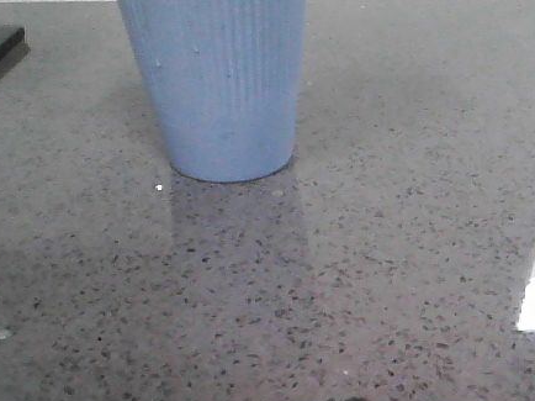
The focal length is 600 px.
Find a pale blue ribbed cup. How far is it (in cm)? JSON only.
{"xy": [218, 80], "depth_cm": 23.3}
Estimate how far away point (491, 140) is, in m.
0.303
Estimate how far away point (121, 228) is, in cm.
23.1
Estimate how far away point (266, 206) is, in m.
0.247
